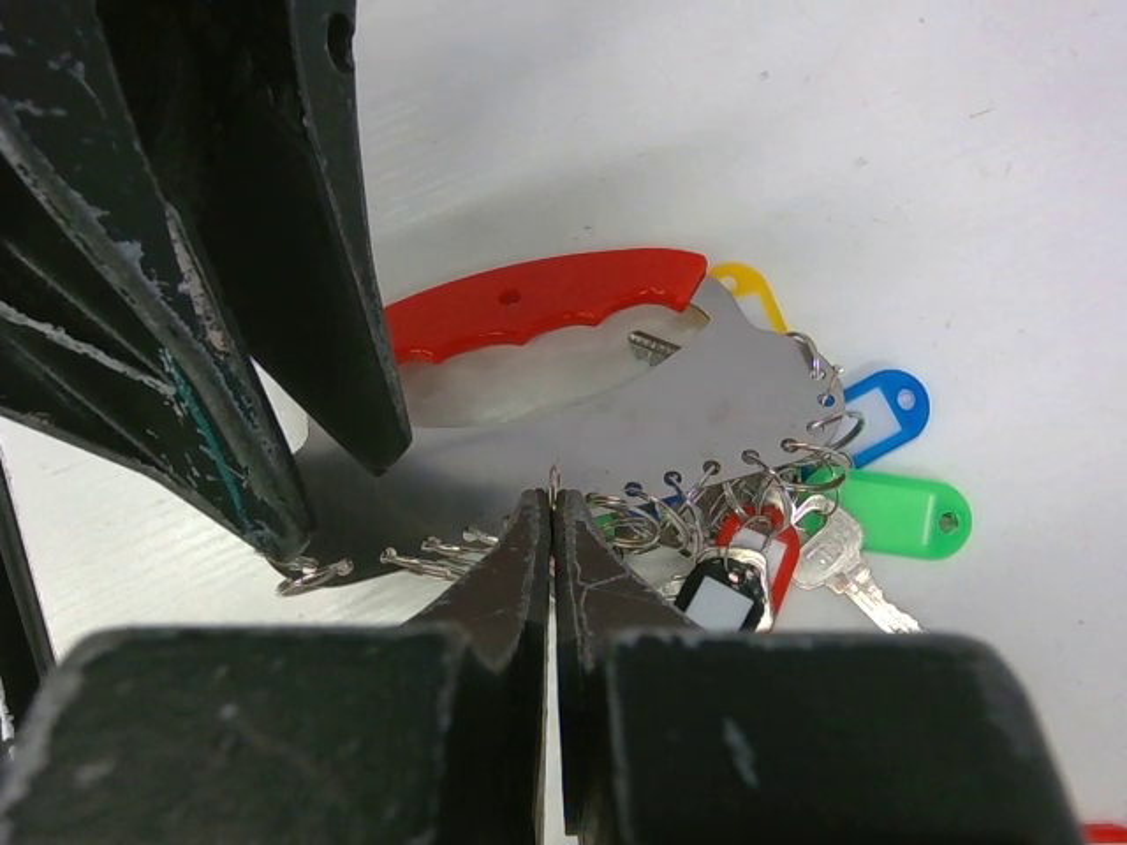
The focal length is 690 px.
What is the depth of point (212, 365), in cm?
10.0
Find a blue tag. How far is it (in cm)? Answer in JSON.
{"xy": [902, 391], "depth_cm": 20.0}
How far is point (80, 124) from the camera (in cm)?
8.1
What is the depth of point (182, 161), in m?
0.123
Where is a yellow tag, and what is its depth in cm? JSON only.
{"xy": [749, 282], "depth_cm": 21.0}
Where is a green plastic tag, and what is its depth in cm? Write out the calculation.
Location: (913, 518)
Opposite edges: (844, 508), (970, 525)
Size in pixels = √((970 − 844)² + (525 − 508)²) = 127 px
True size ≈ 3.6 cm
Distance from the camera = focal length × true size ÷ size in pixels = 690 × 3.6 ÷ 127 = 19.6 cm
